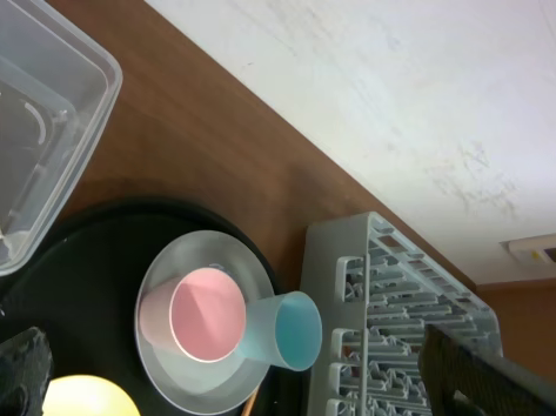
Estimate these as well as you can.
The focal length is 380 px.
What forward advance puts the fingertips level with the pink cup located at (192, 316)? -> Roughly 18.7 centimeters.
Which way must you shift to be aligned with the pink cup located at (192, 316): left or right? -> Left!
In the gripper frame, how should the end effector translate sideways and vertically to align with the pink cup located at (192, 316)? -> Left by 3.9 centimeters and down by 15.5 centimeters.
